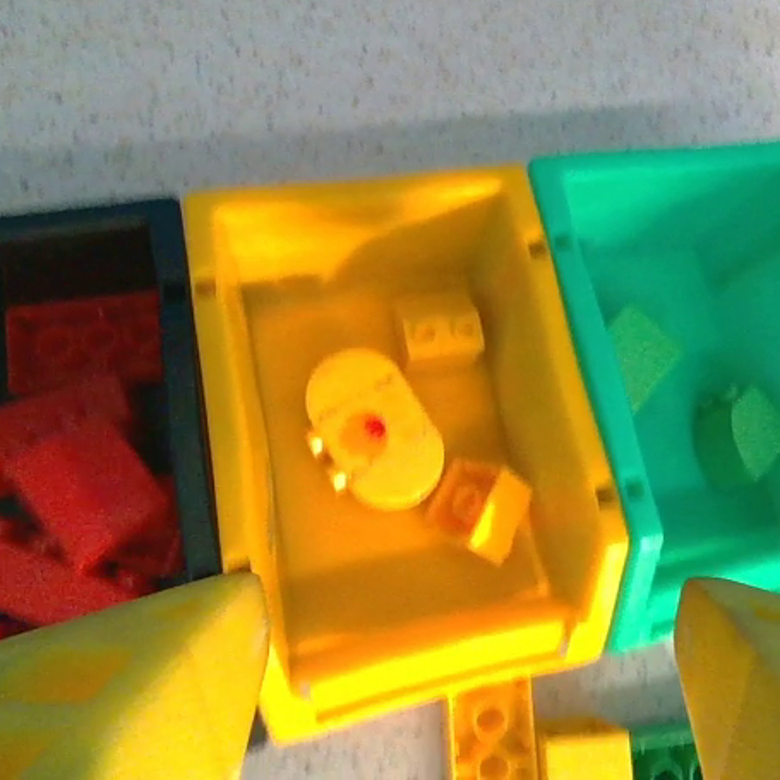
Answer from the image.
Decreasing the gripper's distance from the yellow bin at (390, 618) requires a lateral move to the left.
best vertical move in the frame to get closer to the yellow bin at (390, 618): down
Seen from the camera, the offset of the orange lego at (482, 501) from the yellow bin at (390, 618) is 3.6 centimeters to the right, 4.8 centimeters up and 1.0 centimeters back.
